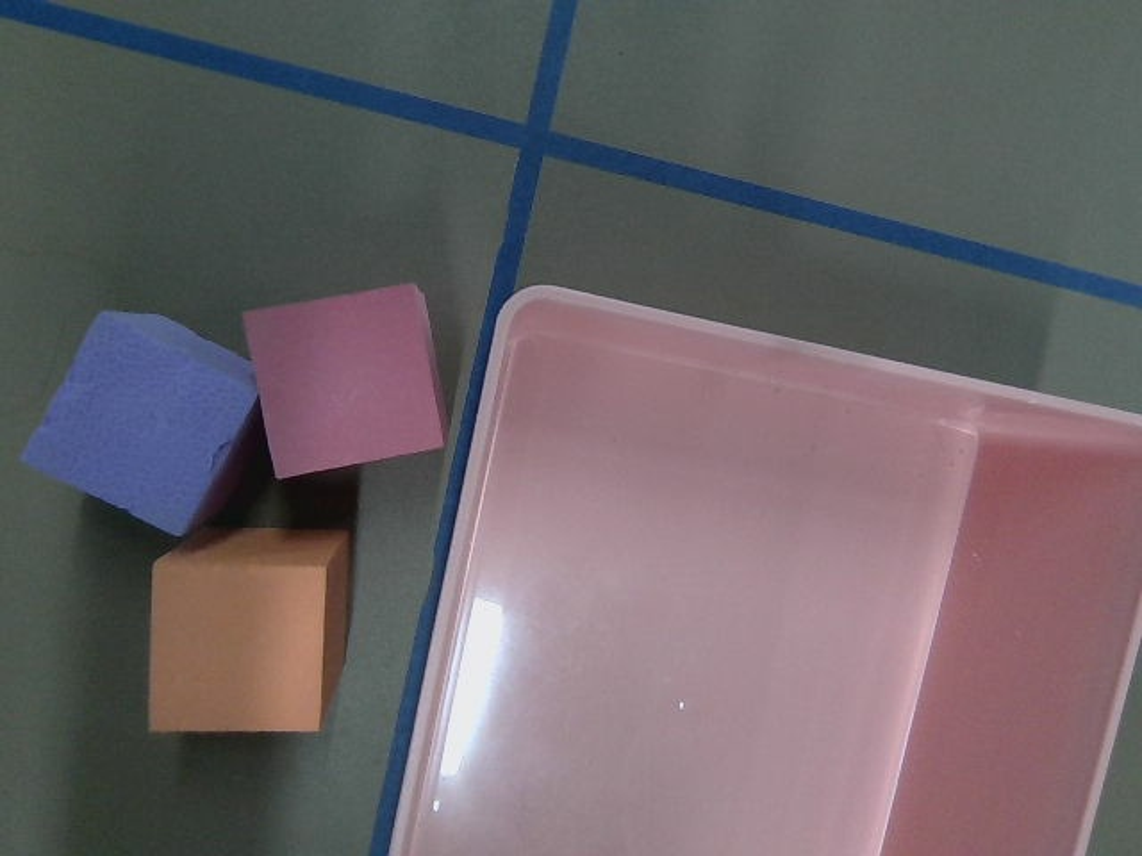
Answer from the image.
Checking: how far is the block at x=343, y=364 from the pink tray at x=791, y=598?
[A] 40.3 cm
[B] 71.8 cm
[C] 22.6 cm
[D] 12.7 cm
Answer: [C]
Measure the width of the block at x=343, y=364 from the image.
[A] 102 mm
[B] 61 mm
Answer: [B]
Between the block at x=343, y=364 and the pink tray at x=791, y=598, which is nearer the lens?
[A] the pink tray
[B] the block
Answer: [B]
